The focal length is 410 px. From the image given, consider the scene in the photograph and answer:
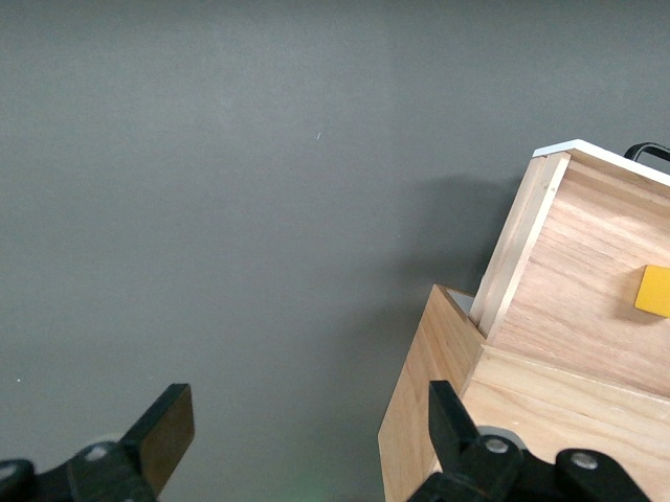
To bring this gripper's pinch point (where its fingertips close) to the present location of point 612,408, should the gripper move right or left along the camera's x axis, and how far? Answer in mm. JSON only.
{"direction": "right", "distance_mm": 265}

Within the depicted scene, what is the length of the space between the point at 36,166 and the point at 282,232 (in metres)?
0.343

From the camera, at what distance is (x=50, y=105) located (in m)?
0.525

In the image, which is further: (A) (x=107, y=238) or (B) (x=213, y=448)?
(B) (x=213, y=448)

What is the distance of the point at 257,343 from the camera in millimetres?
595

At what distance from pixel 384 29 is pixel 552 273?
35.4cm

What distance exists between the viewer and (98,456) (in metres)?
0.105

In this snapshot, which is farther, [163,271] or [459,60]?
[163,271]

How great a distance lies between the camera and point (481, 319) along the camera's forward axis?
16.55 inches

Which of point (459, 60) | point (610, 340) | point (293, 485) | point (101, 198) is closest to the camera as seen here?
point (610, 340)

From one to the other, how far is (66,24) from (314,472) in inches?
28.22

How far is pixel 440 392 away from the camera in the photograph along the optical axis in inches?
5.45

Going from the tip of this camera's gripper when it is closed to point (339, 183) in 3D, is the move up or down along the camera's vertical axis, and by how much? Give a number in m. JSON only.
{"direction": "up", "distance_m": 0.158}

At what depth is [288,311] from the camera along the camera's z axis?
1.911ft

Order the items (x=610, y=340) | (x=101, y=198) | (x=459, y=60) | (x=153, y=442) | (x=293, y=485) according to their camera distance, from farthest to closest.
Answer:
(x=293, y=485) > (x=101, y=198) > (x=459, y=60) > (x=610, y=340) > (x=153, y=442)

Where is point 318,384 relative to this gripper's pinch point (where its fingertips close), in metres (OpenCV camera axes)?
(-0.019, 0.131, 0.444)

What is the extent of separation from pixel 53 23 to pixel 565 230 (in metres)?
0.663

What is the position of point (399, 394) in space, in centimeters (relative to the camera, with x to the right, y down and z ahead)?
(8.7, 19.9, 57.7)

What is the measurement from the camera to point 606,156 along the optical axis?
36.5 cm

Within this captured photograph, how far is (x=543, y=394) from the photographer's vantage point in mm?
370

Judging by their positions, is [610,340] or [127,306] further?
[127,306]

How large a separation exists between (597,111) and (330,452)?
614mm

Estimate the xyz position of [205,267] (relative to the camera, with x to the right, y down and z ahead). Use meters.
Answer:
(-0.186, 0.017, 0.570)

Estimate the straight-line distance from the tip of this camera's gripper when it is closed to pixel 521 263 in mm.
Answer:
298

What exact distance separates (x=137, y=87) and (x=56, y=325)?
1.201 ft

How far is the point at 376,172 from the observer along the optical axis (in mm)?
538

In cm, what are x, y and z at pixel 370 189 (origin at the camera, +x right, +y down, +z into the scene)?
(4.3, -8.8, 54.3)
